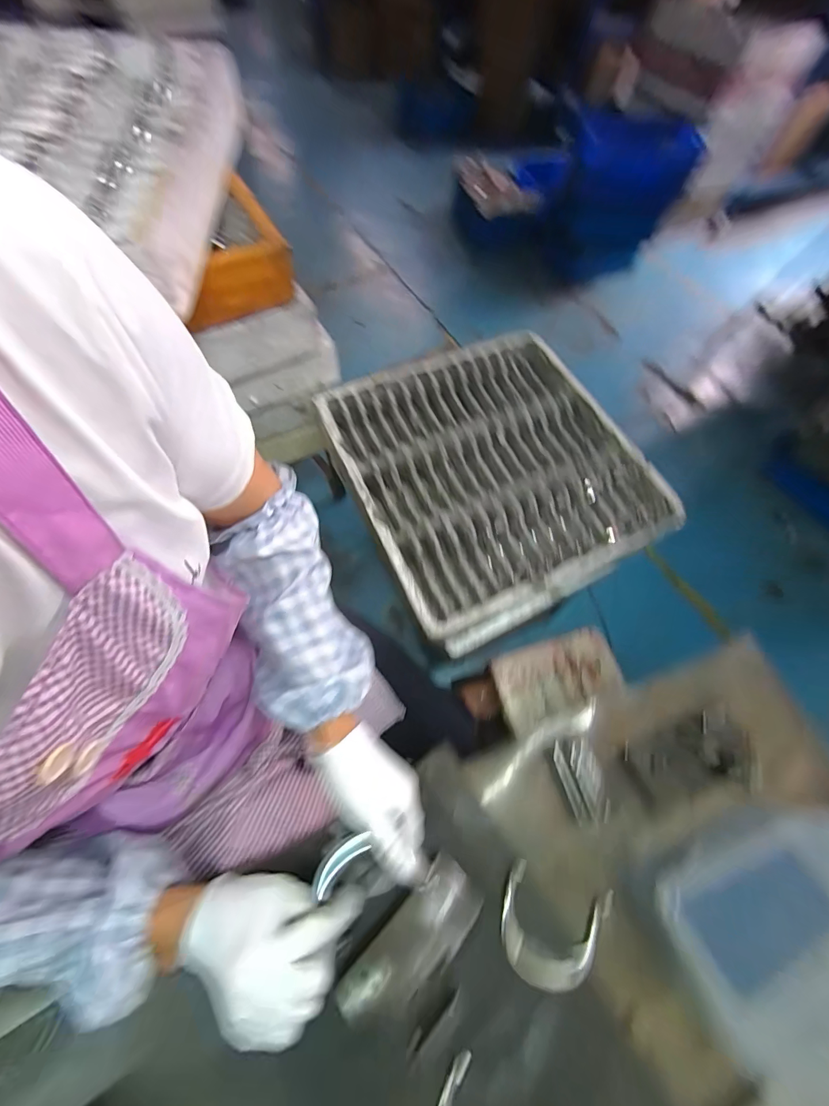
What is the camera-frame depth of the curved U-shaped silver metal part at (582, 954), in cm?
35.0
